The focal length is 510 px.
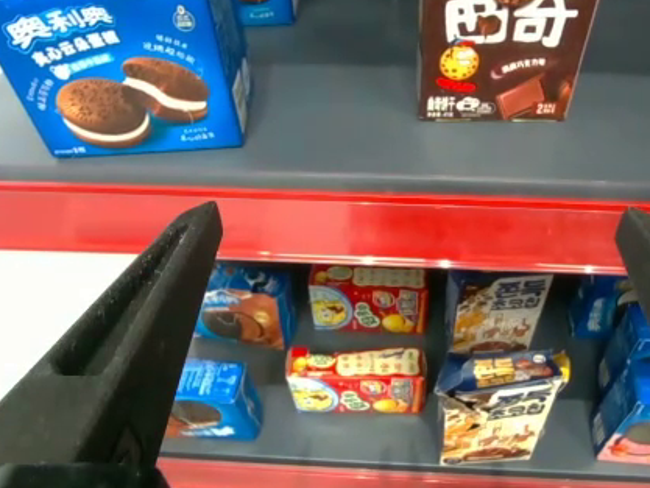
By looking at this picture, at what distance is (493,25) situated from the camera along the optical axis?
10.77 inches

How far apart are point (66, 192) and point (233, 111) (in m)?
0.107

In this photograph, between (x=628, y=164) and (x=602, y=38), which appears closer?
(x=628, y=164)

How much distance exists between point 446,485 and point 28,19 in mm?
566

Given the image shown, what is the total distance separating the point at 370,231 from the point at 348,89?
0.116m

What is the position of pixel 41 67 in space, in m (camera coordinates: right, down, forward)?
(-0.145, -0.091, 0.274)

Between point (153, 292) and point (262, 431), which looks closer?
point (153, 292)

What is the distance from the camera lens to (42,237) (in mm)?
318

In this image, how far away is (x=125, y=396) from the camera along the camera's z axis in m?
0.082

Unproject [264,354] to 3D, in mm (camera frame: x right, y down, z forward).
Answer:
(-78, 147, 681)

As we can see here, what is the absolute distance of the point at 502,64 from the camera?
11.28 inches

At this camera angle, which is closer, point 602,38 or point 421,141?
point 421,141

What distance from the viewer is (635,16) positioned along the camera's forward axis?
0.386 metres

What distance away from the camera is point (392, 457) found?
1.882ft

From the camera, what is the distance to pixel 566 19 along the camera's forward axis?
263 millimetres

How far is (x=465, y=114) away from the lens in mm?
309

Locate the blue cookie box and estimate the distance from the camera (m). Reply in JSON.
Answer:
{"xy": [114, 58], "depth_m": 0.271}

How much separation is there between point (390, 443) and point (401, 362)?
0.102 m
